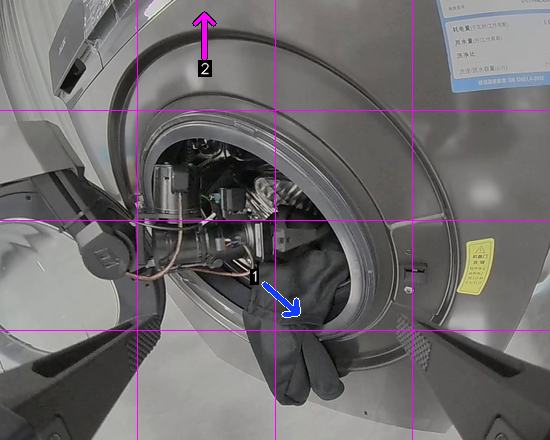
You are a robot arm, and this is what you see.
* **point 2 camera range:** 0.136 meters
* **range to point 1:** 0.316 meters
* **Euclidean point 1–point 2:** 0.327 meters
